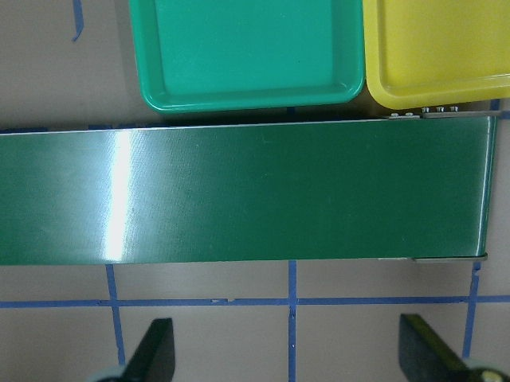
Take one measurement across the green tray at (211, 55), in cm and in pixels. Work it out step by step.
True size ≈ 25.0 cm
Edge pixels: (136, 56), (363, 56)
Size in pixels = 363 - 136 = 227 px
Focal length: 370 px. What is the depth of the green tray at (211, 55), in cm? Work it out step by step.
Distance = focal length × true size / size in pixels = 370 × 25.0 / 227 = 40.7 cm
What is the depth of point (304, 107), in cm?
43.9
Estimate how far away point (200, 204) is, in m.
0.402
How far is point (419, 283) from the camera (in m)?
0.487
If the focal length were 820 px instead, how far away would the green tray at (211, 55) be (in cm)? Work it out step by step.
Distance = focal length × true size / size in pixels = 820 × 25.0 / 227 = 90.3 cm
